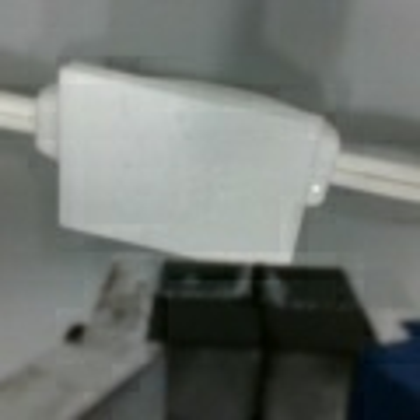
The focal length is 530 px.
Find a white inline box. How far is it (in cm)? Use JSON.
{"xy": [187, 166], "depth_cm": 9.0}
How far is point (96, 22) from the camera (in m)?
0.10
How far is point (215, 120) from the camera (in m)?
0.09
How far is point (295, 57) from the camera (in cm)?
10.7
